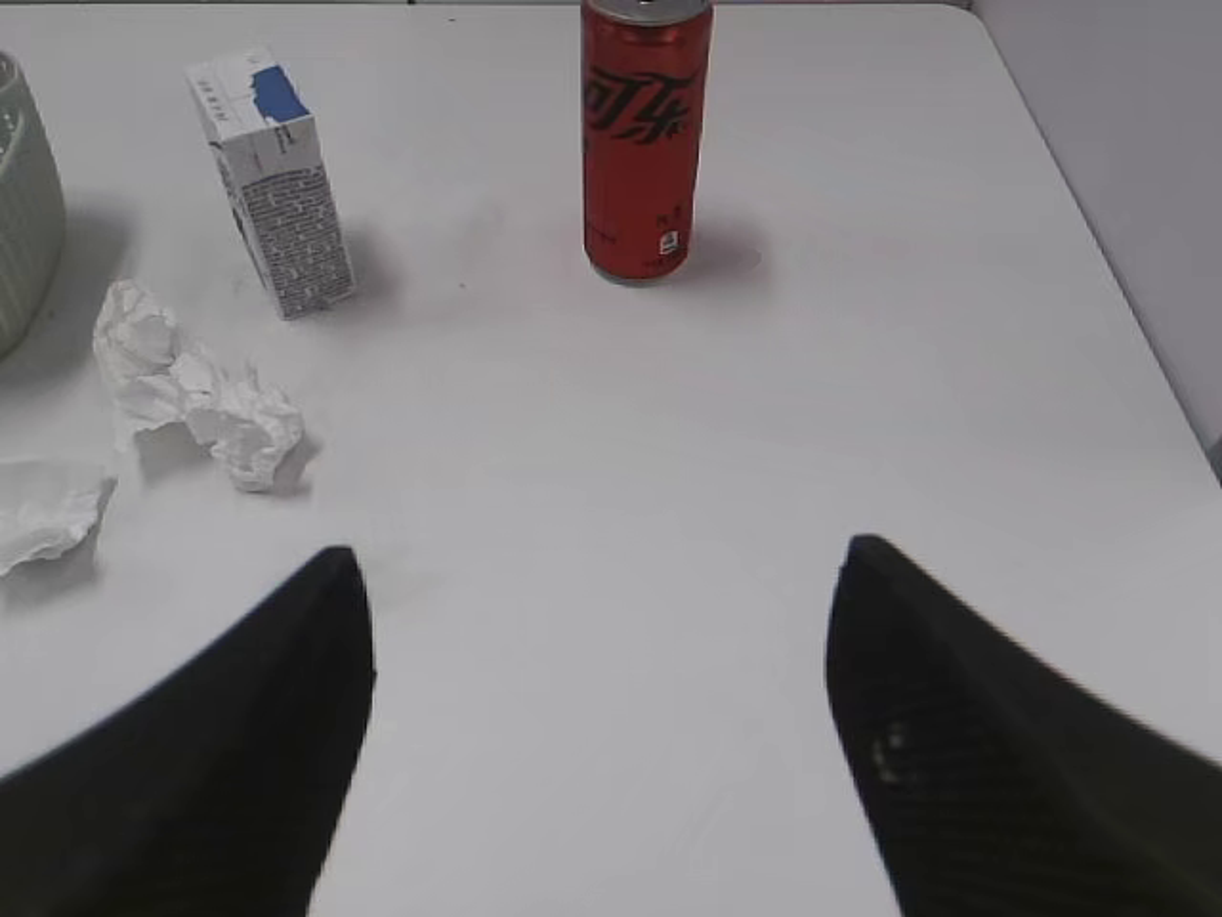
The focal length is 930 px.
Question: In an unaltered print of this photo, which half, left or right, should you tell a friend to check for the milk?
Answer: left

Question: For someone behind the camera facing the same way, is the milk on their right-hand side?
Answer: no

